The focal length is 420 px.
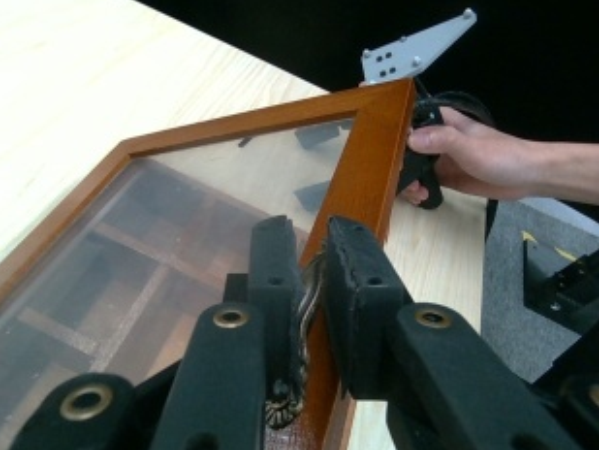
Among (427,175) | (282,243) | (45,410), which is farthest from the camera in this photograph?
(427,175)

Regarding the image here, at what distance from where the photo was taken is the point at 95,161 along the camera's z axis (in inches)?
13.38

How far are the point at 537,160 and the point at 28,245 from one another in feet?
1.262

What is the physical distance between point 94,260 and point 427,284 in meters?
0.276

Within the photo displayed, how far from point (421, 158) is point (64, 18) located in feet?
1.340

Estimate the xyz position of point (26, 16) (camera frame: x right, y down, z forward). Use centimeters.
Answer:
(-29.0, -22.2, 42.3)

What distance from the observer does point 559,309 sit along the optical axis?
4.957 feet

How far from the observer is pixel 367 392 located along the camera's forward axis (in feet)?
0.272

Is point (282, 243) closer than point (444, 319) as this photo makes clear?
No

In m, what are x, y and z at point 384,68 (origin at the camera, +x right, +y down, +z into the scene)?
(0.063, -0.116, 0.318)

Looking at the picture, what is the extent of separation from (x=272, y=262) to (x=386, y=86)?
17.4 cm

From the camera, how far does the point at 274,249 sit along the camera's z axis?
0.306 ft

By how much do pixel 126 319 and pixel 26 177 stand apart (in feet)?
0.597

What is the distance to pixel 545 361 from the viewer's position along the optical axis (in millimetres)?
1371

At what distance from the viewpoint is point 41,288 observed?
221 millimetres

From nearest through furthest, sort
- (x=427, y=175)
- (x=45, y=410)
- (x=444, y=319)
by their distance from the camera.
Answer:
1. (x=45, y=410)
2. (x=444, y=319)
3. (x=427, y=175)

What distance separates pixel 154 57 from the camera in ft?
1.486

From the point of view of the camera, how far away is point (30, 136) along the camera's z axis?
1.088 ft

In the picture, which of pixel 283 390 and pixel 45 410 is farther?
pixel 283 390

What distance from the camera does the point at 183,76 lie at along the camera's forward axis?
44.9 cm

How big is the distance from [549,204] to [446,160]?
5.758 feet

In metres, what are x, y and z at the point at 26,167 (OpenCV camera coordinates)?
(-0.214, -0.045, 0.313)

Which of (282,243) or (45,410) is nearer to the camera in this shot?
(45,410)
